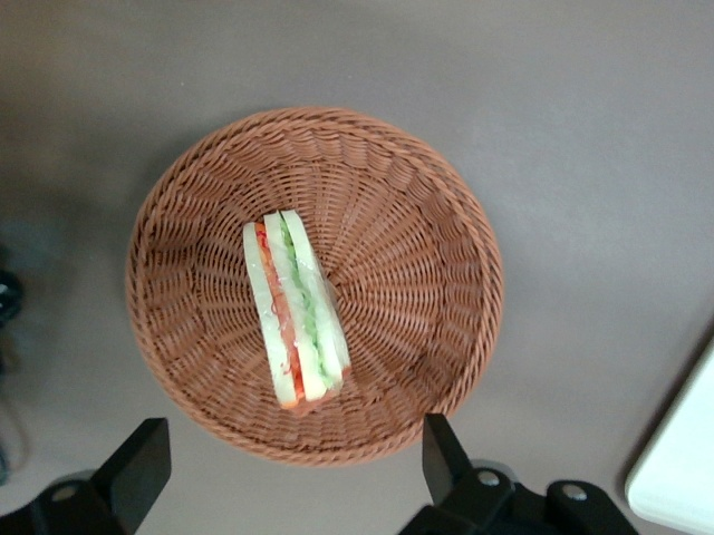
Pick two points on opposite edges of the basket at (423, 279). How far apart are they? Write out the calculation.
Actual span ≈ 29.0 cm
Edge pixels: (166, 391), (461, 180)
Span in the image = sqrt((461 - 166)^2 + (391 - 180)^2) = 363 px
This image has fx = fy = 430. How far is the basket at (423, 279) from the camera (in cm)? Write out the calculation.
Distance from the camera = focal length * actual span / span in the image = 430 * 29.0 / 363 = 34.4 cm
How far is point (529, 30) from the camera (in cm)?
33.5
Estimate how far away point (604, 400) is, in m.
0.419
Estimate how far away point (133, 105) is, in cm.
35.0
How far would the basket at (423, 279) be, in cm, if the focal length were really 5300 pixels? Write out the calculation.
Distance from the camera = focal length * actual span / span in the image = 5300 * 29.0 / 363 = 423.4 cm
